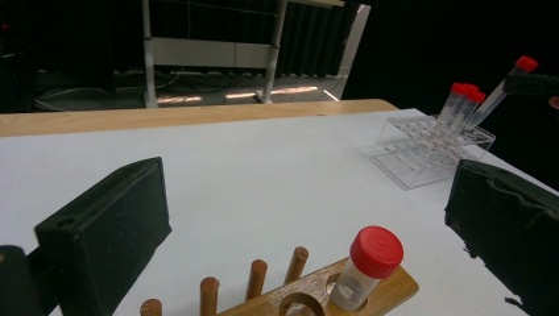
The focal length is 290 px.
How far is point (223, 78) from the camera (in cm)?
225.6
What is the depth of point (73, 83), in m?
1.704
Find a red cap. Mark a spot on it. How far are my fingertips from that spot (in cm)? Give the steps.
Where the fingertips would meet: pixel (304, 177), depth ≈ 11.4 cm
Red cap: pixel (377, 249), depth ≈ 12.3 cm
Forward = object depth − fingertip depth = 12.3 − 11.4 = 0.9 cm
Right of the fingertips ≈ 3.3 cm
Down from the fingertips ≈ 3.2 cm
Distance = √(forward² + right² + down²) = √(0.9² + 3.3² + 3.2²) = 4.7 cm
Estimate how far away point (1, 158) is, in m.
0.302
